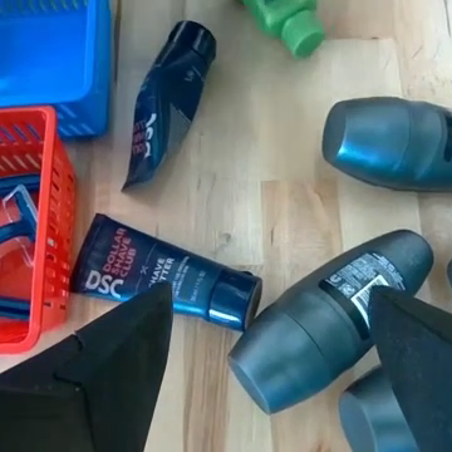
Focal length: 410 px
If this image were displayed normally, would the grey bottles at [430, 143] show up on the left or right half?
right
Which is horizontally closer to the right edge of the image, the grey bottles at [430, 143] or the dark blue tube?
the grey bottles
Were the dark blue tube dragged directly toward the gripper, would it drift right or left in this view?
right
